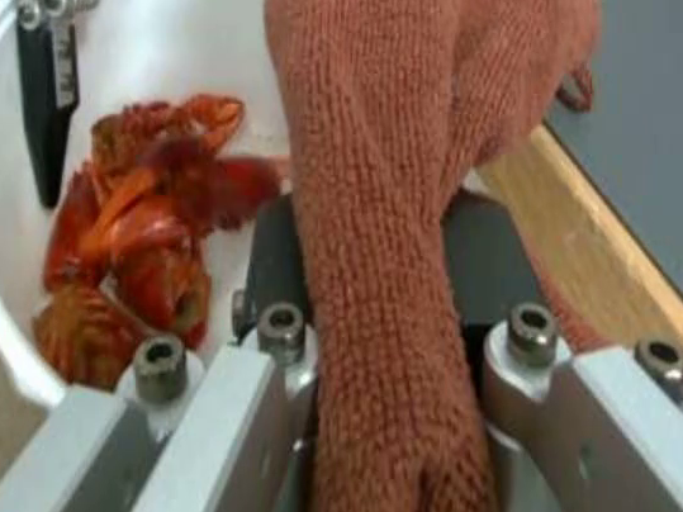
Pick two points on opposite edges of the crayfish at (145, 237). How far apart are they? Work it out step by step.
Real size ≈ 6.5 cm
Edges: (65, 195), (204, 268)
Apparent size = √((204 − 65)² + (268 − 195)²) = 157 px
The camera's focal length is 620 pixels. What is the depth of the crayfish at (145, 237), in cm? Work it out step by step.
Depth = focal length × real size / apparent size = 620 × 6.5 / 157 = 25.7 cm
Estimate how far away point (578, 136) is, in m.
0.20
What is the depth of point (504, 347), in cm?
9.2
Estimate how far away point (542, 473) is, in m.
0.09
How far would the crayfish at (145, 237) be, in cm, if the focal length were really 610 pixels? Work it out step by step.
Depth = focal length × real size / apparent size = 610 × 6.5 / 157 = 25.3 cm
